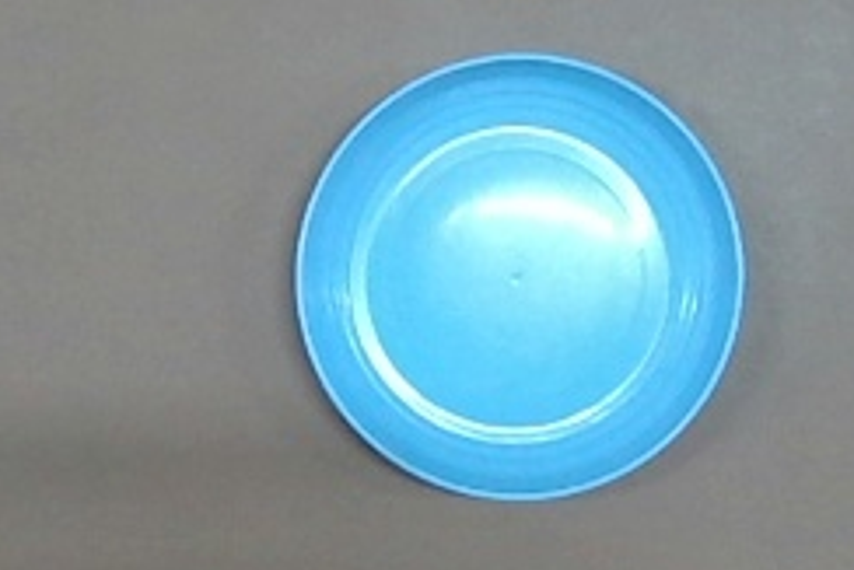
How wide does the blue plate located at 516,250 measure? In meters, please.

0.198 m

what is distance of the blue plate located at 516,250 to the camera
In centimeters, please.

61.5 cm

